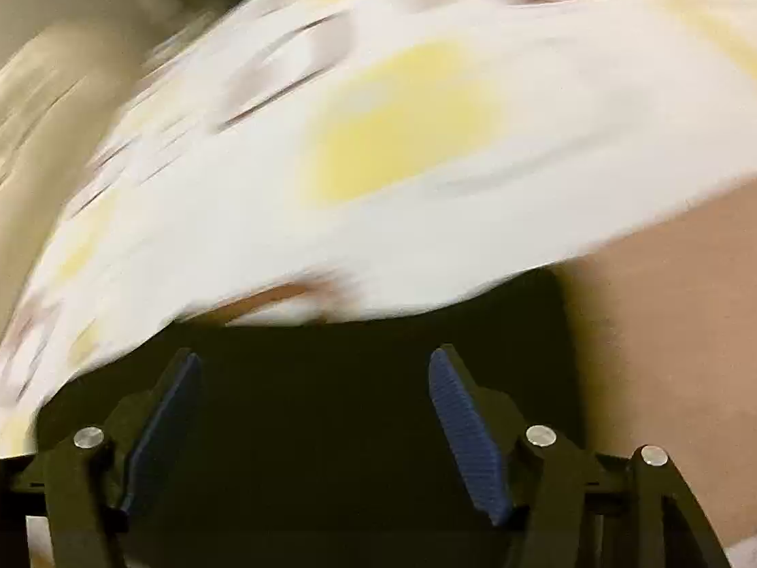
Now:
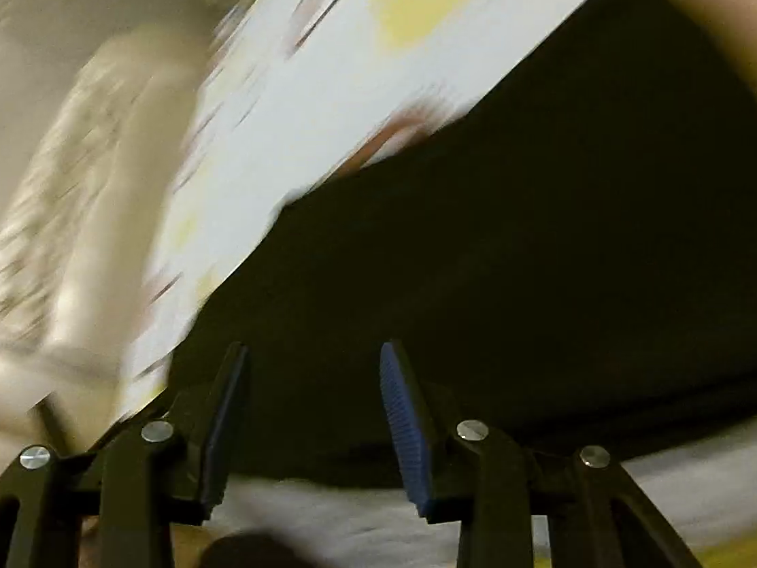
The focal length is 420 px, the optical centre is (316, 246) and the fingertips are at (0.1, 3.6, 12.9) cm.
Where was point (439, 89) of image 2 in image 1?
[355, 270]
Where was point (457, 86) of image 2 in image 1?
[372, 277]
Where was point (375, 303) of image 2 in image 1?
[256, 453]
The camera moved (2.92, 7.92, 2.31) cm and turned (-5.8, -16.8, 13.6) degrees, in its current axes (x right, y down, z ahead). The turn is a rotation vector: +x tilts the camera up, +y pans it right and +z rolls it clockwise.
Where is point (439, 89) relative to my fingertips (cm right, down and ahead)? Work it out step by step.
Match in image 1: (355, 270)
Lens distortion: too large to triangulate
Estimated depth ≈ 26.7 cm
Right of the camera ≈ 8.5 cm
Down from the camera ≈ -10.8 cm
From the fingertips = (right, down, depth) − fingertips = (8.5, -10.8, 26.7) − (0.1, 3.6, 12.9) = (8.4, -14.4, 13.8) cm
Is that point where the fingertips would close? no
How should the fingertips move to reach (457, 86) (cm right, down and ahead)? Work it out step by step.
Match in image 1: (372, 277)
Lens distortion: too large to triangulate
Estimated depth ≈ 25.1 cm
Right of the camera ≈ 9.3 cm
Down from the camera ≈ -10.5 cm
From the fingertips = (right, down, depth) − fingertips = (9.3, -10.5, 25.1) − (0.1, 3.6, 12.9) = (9.2, -14.1, 12.2) cm
Is that point where the fingertips would close? no
